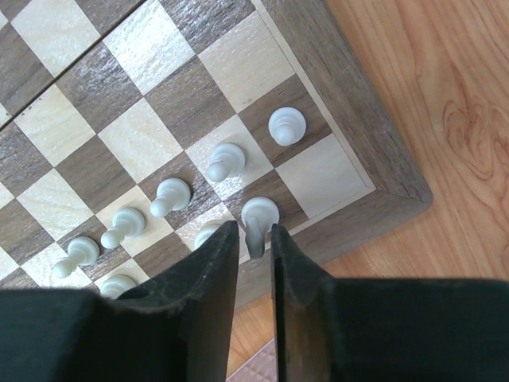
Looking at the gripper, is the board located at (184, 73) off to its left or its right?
left

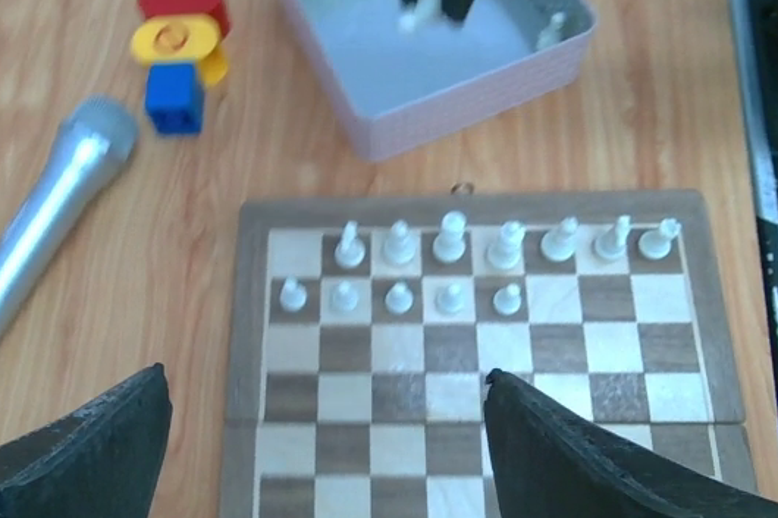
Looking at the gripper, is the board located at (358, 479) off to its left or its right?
right

